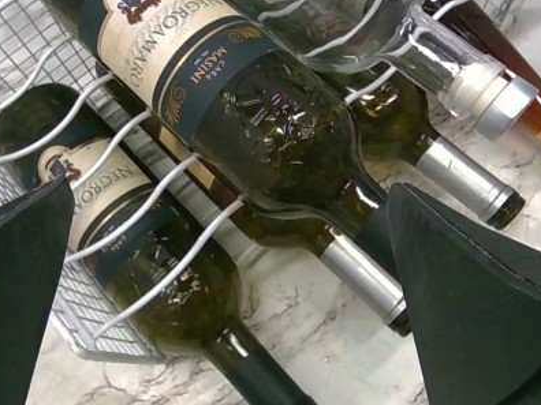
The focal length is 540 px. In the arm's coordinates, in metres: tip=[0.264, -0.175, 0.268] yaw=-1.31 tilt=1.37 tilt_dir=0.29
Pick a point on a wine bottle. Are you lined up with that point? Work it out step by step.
Wine bottle: at (226, 87)
Where the gripper would land if lowered straight down: (281, 328)
Gap right in the image ≈ -0.015 m
Gap up in the image ≈ 0.085 m
Image right, in the arm's axes = (cos(yaw), sin(yaw)) = (cos(-1.31), sin(-1.31)) = (0.258, -0.966)
Image up, in the arm's axes = (-sin(yaw), cos(yaw)) = (0.966, 0.258)
Move = gap right · image right + gap up · image up = -0.015 · (0.258, -0.966) + 0.085 · (0.966, 0.258) = (0.078, 0.036) m
New position = tip + move = (0.264, -0.175) + (0.078, 0.036) = (0.342, -0.139) m
Length of the move = √(0.078² + 0.036²) = 0.086 m
Lined up (within 0.02 m)? 0.086 ≥ 0.02, so no
